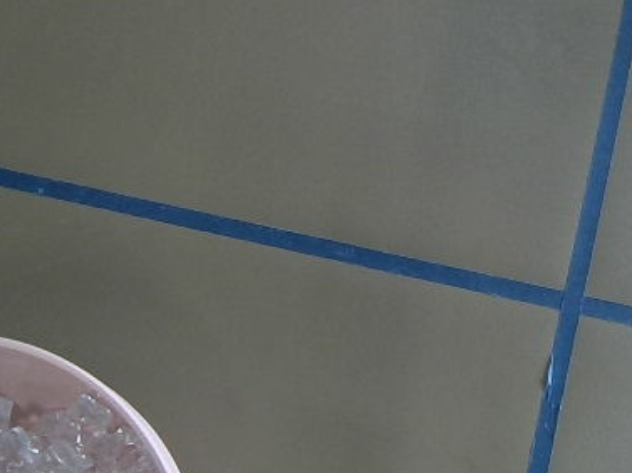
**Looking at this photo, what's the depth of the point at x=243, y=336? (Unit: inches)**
around 16.0 in

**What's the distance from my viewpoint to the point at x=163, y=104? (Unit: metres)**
around 0.439 m

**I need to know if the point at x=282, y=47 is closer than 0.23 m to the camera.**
no

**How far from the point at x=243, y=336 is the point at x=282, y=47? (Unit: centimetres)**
around 15.9 cm

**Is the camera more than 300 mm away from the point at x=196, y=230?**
yes

